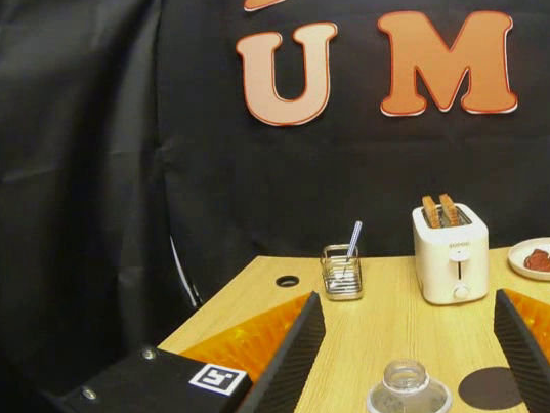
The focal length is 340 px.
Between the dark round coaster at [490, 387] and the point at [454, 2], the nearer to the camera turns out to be the dark round coaster at [490, 387].
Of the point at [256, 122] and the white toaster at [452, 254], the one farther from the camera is the point at [256, 122].
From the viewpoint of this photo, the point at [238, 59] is 875 millimeters away.
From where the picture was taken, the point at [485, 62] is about 620 millimeters away.
